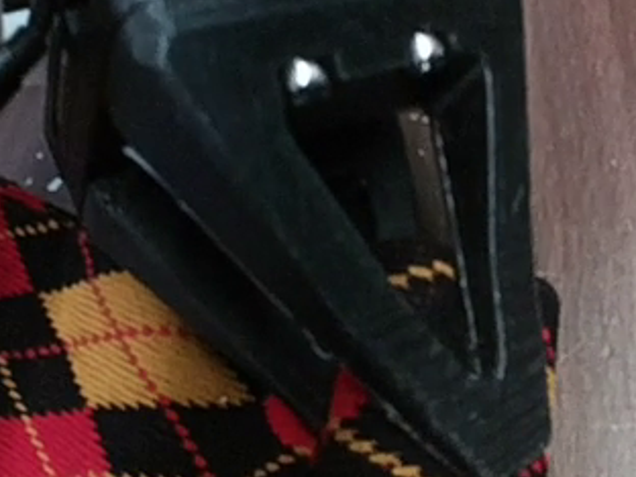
The depth of the surface at 612,41 is 16.7 centimetres.
Between the surface at 447,439 and the surface at 192,406, the distance is 6.0 centimetres.
The range from the camera to the surface at 447,439 is 8.7 centimetres.
